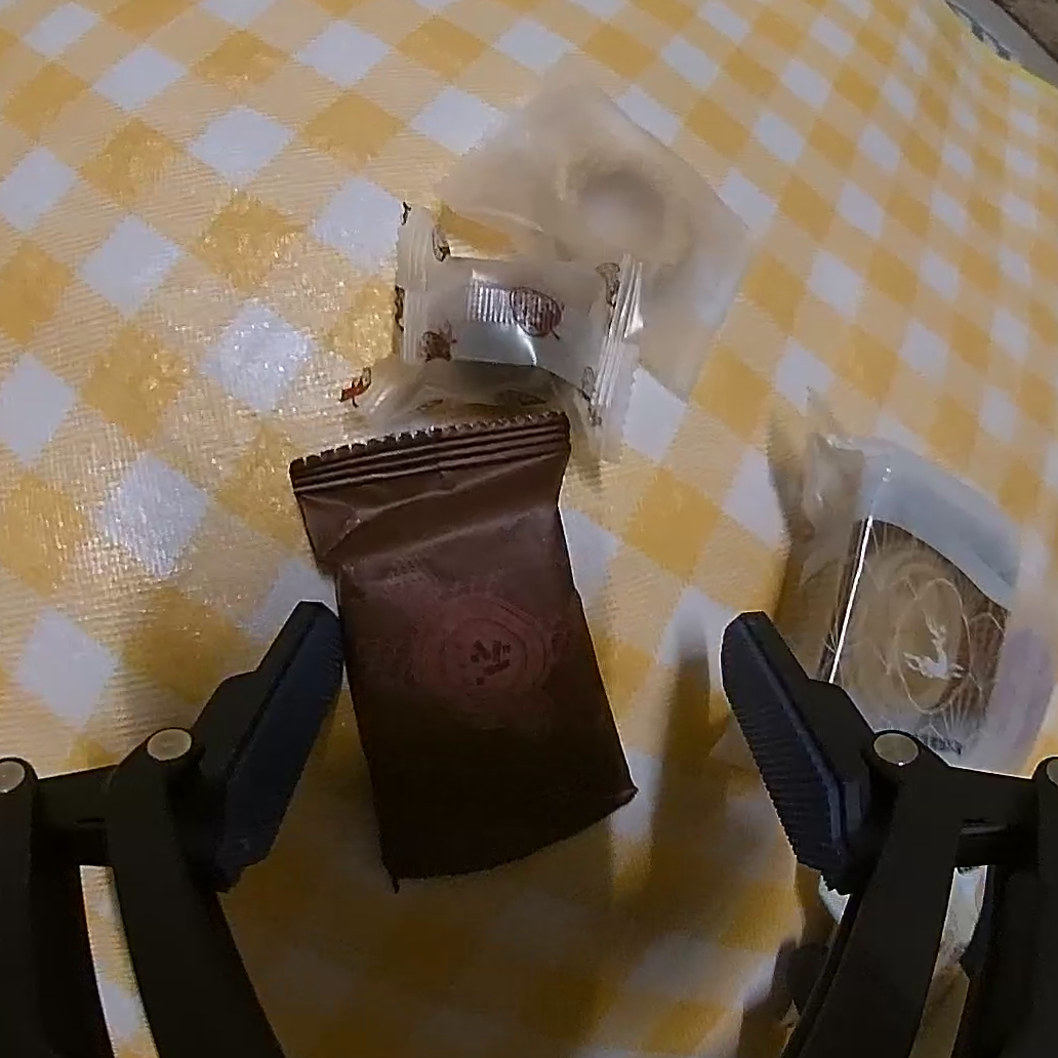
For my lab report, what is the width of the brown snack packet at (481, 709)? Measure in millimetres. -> About 44 millimetres
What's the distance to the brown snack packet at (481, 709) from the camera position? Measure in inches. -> About 4.3 inches
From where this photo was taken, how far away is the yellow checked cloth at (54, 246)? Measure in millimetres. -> About 115 millimetres
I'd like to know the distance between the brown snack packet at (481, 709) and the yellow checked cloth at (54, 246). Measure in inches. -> About 5.4 inches
